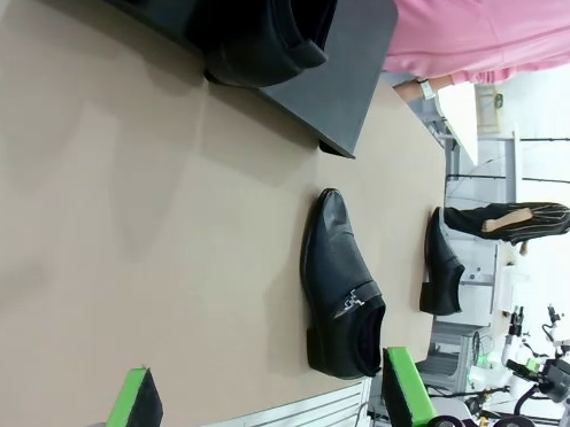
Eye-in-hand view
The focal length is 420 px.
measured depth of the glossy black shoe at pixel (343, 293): 54.6 centimetres
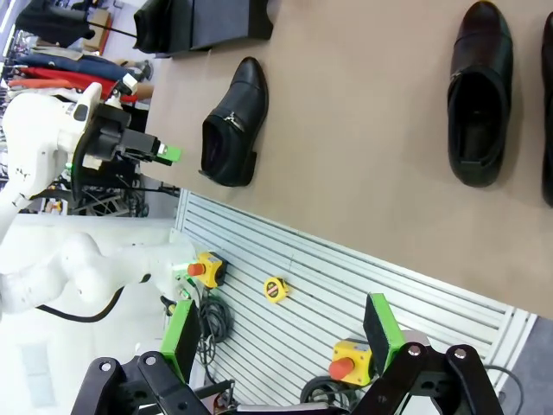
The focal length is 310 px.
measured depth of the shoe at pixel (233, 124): 56.4 centimetres
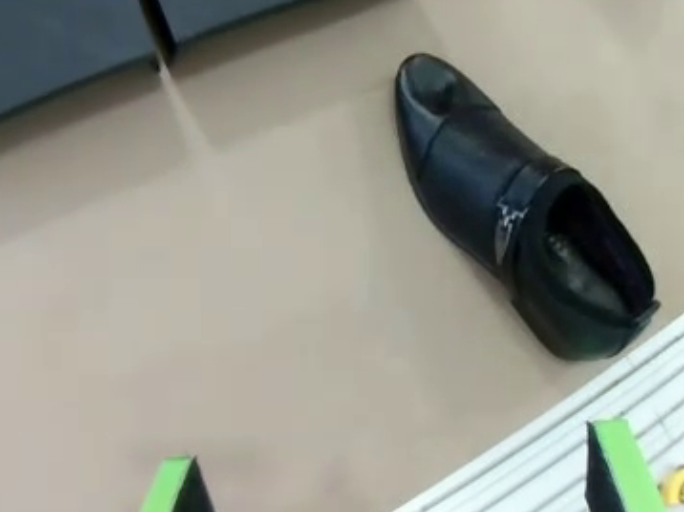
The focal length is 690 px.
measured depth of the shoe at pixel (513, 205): 46.5 centimetres
